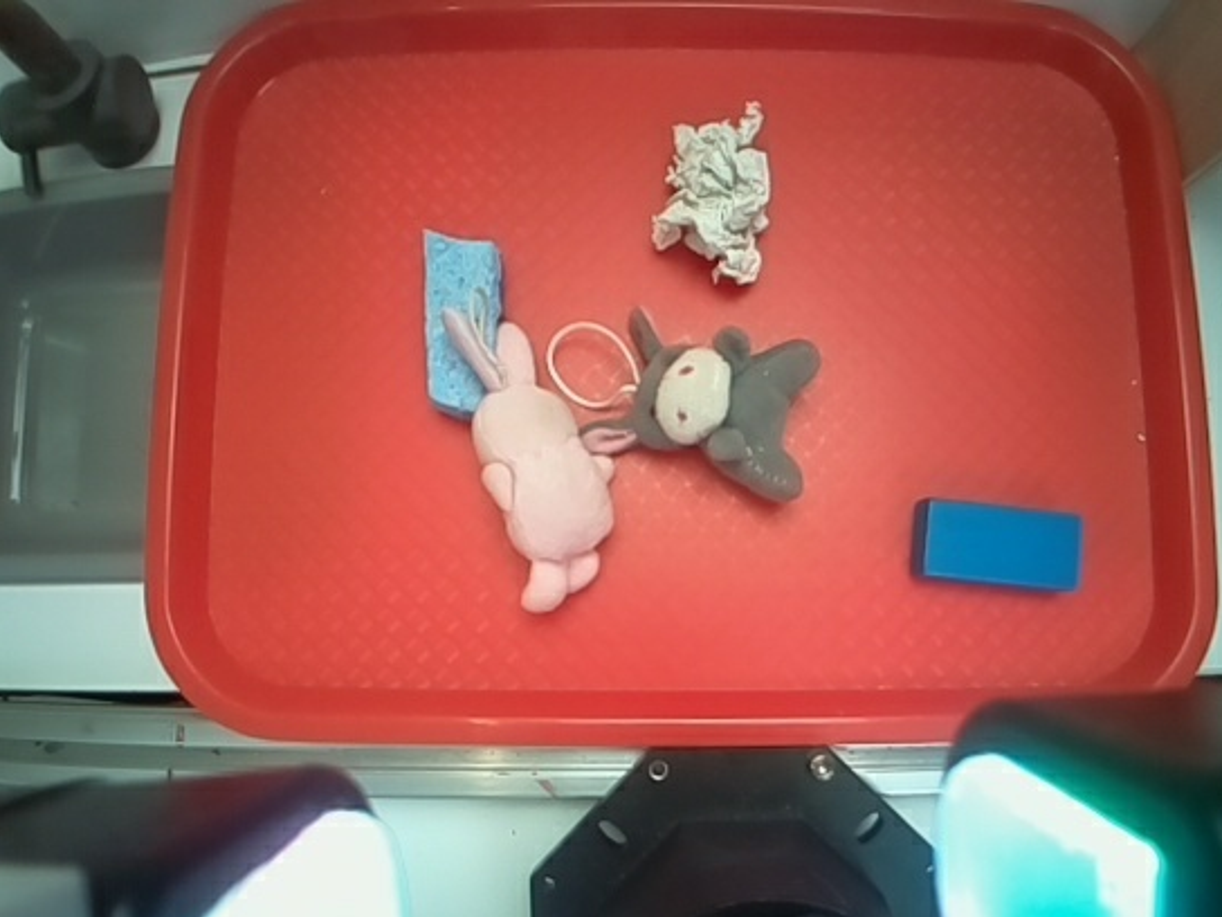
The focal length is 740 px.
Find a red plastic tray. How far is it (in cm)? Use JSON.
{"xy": [266, 650], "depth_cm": 27.8}
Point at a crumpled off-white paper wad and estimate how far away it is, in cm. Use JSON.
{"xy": [719, 194], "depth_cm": 27.3}
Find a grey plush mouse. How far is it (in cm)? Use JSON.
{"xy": [728, 405], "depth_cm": 25.4}
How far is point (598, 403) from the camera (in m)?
0.286
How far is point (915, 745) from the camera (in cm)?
27.7
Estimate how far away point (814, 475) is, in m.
0.287
